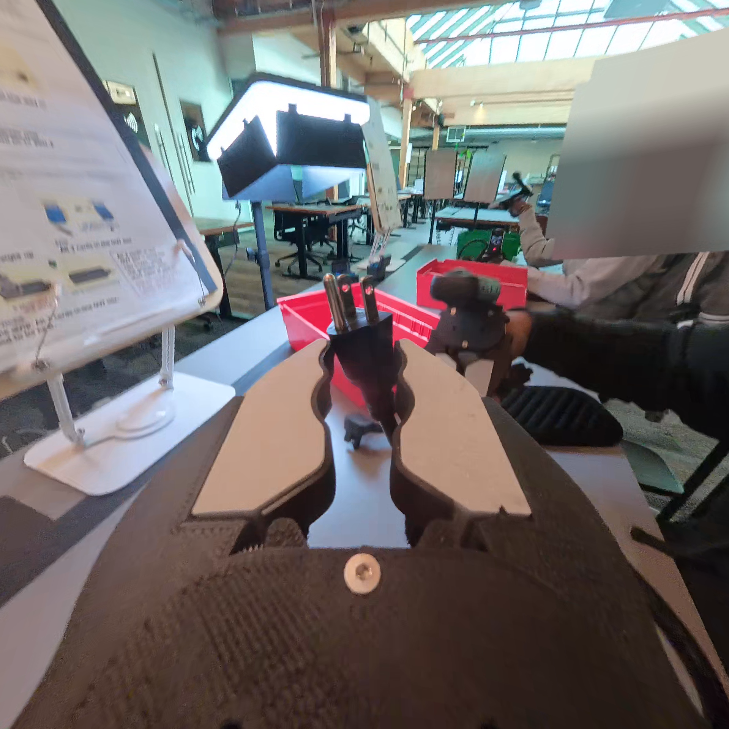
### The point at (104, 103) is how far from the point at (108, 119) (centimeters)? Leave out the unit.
2.3

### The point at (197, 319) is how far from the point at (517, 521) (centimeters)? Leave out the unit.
284.9

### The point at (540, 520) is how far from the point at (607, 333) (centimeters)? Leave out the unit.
40.7

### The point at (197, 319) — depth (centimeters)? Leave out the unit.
251.1

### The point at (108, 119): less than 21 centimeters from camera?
No.

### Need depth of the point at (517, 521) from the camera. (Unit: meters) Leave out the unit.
0.062

